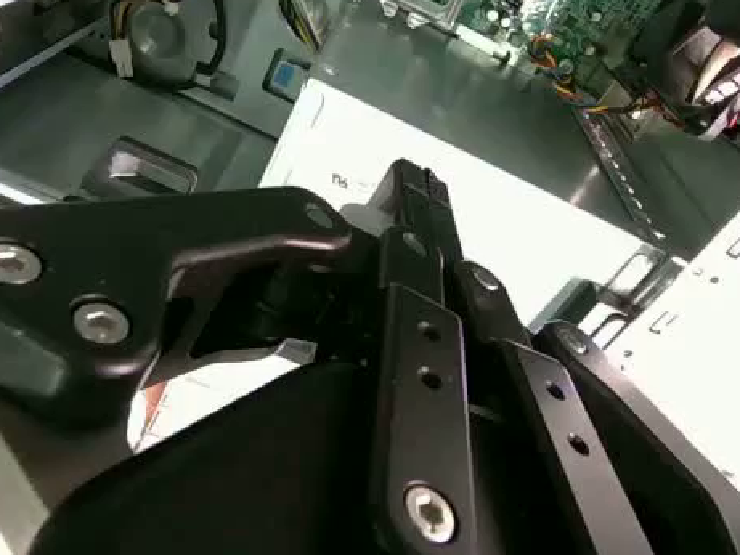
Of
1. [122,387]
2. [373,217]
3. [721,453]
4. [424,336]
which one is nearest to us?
[122,387]

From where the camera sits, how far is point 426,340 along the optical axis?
0.298 feet

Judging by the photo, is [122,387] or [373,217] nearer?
[122,387]

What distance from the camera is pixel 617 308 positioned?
0.743ft

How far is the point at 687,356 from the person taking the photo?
456 millimetres

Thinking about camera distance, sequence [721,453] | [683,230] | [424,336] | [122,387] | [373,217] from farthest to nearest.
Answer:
[721,453] → [683,230] → [373,217] → [424,336] → [122,387]

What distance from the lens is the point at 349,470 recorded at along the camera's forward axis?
7.6cm

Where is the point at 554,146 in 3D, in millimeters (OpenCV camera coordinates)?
(76, -54, 257)

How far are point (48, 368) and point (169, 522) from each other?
0.068 ft

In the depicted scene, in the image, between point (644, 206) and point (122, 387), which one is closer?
point (122, 387)

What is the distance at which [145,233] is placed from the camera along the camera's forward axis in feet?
0.289

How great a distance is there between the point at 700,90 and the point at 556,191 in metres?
0.066

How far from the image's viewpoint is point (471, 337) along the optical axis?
110 millimetres

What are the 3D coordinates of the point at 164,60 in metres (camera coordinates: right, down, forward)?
(-0.112, -0.118, 0.340)

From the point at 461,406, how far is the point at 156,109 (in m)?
0.297

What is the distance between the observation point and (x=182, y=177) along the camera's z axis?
0.220m

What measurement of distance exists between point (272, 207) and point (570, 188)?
0.148 meters

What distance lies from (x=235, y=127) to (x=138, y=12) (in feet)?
0.251

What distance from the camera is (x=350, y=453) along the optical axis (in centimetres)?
7.8

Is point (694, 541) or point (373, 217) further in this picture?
point (373, 217)

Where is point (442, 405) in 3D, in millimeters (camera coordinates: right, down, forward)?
(9, 16, 81)

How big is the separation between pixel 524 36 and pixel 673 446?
26.1 centimetres

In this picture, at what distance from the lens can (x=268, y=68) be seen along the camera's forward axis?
0.342 meters
